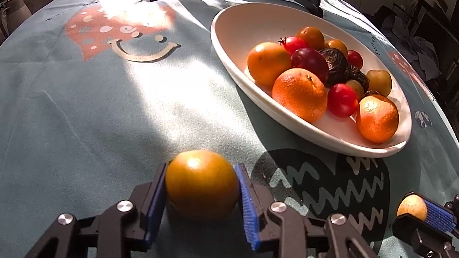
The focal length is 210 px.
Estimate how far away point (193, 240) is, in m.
0.101
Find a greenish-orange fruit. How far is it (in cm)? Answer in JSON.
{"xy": [201, 183], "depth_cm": 9.3}
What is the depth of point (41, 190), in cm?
10.2
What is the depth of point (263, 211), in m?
0.076
